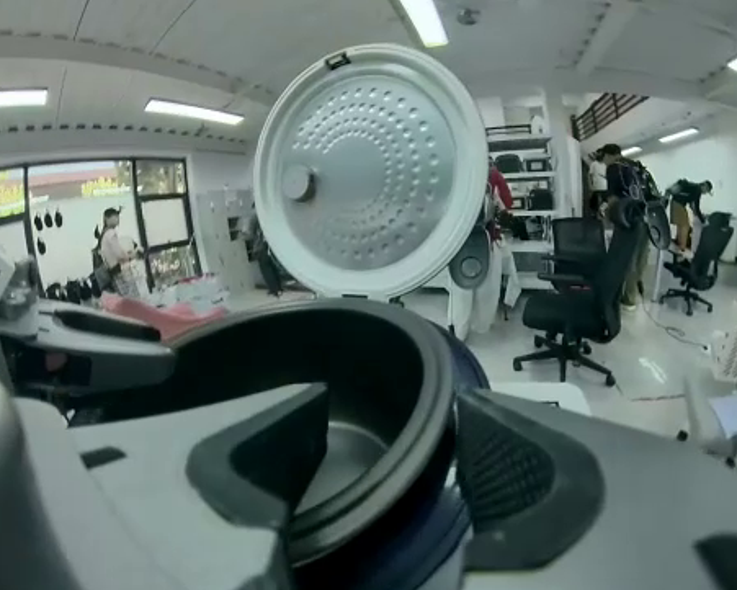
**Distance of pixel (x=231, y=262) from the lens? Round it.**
I'd estimate 4.1 m.

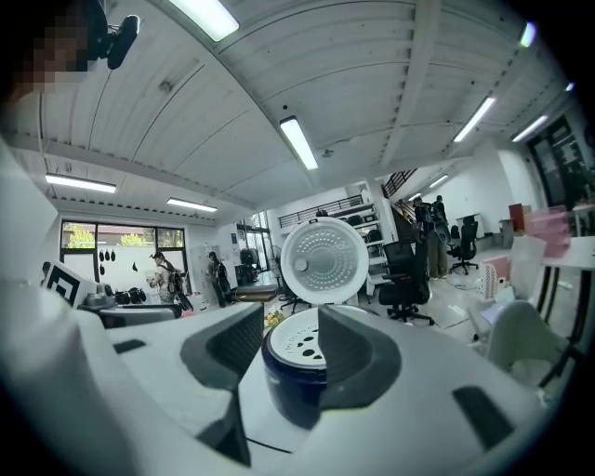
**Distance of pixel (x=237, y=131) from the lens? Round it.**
I'd estimate 1.6 m.

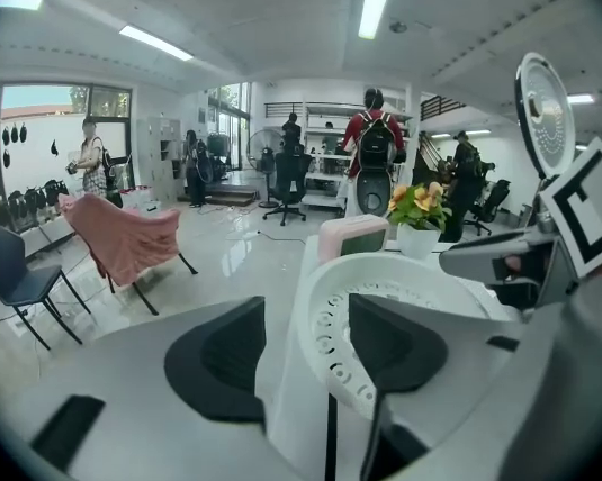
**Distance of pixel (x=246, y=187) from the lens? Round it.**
I'd estimate 3.7 m.

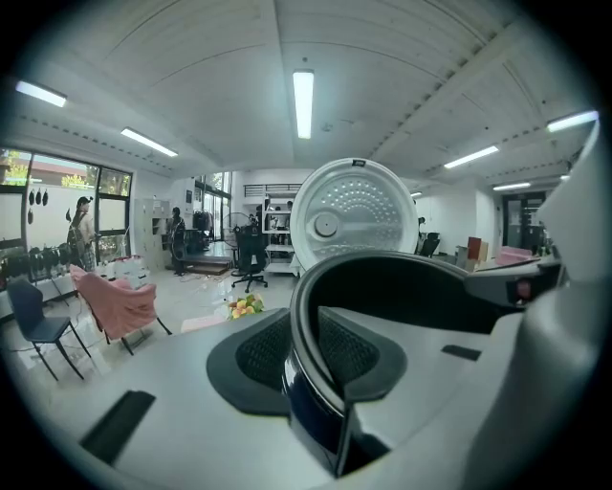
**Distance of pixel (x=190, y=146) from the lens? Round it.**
I'd estimate 2.1 m.

